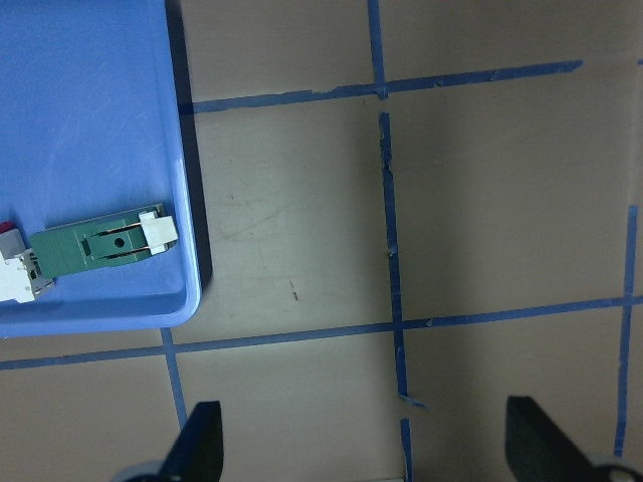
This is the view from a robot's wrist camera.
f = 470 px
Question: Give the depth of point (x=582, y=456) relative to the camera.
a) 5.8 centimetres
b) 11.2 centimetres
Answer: b) 11.2 centimetres

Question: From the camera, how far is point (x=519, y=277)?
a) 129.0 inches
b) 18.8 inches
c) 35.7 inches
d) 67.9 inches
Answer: b) 18.8 inches

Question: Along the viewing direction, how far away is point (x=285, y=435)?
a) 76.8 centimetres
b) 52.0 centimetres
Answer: b) 52.0 centimetres

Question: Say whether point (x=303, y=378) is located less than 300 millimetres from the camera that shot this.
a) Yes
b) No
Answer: b) No

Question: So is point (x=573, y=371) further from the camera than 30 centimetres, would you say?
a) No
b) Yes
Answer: b) Yes

